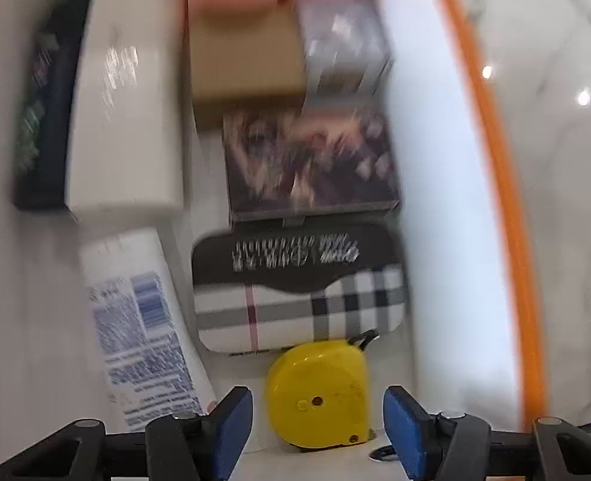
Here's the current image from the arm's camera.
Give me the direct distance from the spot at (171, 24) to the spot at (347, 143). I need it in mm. around 121 millimeters
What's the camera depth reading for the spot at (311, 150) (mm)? around 226 millimeters
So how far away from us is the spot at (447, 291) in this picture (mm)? around 197 millimeters
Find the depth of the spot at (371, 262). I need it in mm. around 221 millimeters
